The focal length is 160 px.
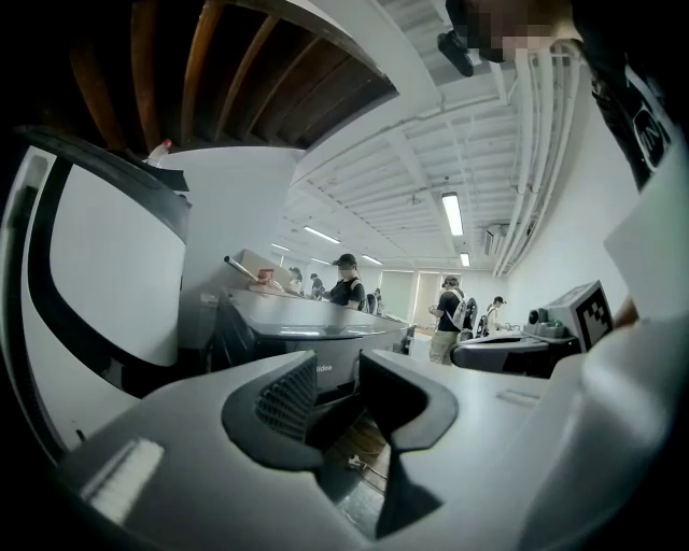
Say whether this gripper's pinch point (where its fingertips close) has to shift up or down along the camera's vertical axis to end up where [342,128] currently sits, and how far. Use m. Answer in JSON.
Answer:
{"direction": "up", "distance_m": 1.415}

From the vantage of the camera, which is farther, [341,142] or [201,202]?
[341,142]

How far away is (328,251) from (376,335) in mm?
4480

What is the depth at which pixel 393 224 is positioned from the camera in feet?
11.53

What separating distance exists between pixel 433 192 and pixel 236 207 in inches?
95.30

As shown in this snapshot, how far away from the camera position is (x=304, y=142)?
5.314 ft

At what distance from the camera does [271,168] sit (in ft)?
4.97

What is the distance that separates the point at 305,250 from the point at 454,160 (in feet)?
13.01

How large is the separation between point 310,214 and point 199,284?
3013 mm

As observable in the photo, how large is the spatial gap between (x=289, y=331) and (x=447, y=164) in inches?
95.08

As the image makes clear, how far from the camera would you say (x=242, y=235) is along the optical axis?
1.42 metres

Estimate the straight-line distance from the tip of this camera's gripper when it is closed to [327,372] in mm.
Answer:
178

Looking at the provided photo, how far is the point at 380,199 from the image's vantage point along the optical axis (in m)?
2.73

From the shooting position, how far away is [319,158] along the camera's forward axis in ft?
5.52

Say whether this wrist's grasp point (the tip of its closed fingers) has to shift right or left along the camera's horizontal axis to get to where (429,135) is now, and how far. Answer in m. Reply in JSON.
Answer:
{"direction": "right", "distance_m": 0.935}

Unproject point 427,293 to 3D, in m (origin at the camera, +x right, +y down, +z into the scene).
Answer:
(2.582, 0.578, 4.376)

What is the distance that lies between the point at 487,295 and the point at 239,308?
5.58 m

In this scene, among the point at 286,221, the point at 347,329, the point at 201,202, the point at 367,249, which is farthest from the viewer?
the point at 367,249

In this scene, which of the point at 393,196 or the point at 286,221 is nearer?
the point at 393,196

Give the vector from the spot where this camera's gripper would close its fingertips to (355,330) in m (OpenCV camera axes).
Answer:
(0.026, 0.069, 0.222)

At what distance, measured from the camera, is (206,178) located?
3.474 feet

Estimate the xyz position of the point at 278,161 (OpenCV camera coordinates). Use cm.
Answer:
(-68.9, -126.0, 155.2)

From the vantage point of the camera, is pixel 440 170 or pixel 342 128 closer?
pixel 342 128

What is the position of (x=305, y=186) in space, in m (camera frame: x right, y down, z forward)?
(-0.579, -1.471, 2.517)

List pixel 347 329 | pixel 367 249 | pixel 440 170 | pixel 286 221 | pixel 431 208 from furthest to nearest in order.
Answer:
pixel 367 249 > pixel 286 221 > pixel 431 208 > pixel 440 170 > pixel 347 329

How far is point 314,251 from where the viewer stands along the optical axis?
4.65m

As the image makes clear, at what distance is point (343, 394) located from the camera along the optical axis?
26.6 centimetres
